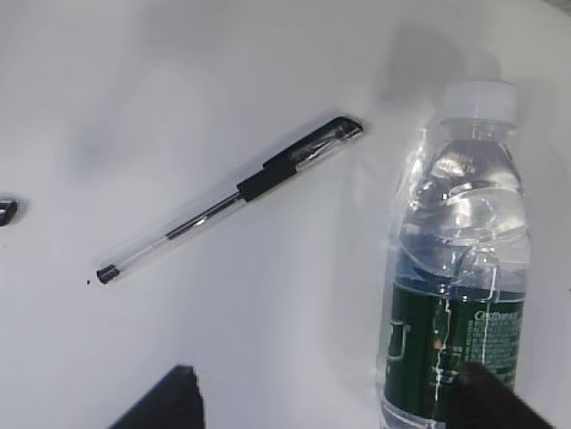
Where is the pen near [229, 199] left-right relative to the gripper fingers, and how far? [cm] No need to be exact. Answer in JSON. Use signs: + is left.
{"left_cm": 4}
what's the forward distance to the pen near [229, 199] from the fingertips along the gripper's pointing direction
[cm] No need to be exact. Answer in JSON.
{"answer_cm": 19}
